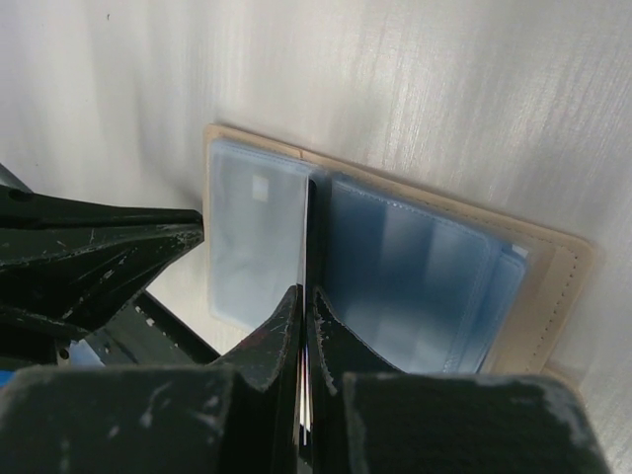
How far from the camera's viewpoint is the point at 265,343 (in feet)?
0.291

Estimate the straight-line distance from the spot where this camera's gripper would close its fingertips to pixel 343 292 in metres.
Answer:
0.014

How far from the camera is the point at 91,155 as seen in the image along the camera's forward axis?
287 millimetres

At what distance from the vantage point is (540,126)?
99mm

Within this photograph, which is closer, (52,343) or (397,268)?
(397,268)

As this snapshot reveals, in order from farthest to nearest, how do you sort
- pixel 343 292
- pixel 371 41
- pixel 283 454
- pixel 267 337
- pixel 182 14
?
1. pixel 182 14
2. pixel 343 292
3. pixel 371 41
4. pixel 267 337
5. pixel 283 454

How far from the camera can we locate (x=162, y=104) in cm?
20.8

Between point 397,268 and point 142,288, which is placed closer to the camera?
point 397,268

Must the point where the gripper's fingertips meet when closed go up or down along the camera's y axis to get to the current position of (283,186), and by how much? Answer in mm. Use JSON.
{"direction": "up", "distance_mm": 42}

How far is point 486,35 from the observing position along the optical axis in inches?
4.00

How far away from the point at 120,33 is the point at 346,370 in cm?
23.1

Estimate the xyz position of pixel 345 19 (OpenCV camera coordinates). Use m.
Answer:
(0.010, -0.073, 0.126)

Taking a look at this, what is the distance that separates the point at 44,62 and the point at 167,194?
17.6cm

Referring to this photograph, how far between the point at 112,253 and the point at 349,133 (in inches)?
4.98

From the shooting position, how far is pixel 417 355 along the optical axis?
5.41 inches

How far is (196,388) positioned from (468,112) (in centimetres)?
10.6

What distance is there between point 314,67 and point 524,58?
7.0 cm

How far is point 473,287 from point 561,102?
5.6 centimetres

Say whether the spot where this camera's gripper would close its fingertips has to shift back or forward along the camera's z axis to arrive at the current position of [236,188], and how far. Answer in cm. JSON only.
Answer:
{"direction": "forward", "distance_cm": 2.4}

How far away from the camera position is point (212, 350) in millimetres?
250

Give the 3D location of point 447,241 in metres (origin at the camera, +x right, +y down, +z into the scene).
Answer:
(0.041, 0.000, 0.120)

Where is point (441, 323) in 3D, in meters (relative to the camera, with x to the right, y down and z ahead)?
(0.042, 0.028, 0.129)

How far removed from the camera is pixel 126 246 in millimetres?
185

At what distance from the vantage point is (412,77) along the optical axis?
118mm

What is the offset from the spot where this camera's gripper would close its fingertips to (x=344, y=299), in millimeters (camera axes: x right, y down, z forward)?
(15, 3, 2)

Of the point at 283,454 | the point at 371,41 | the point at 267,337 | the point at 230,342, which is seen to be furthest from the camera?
the point at 230,342

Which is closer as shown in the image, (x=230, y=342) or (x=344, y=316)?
(x=344, y=316)
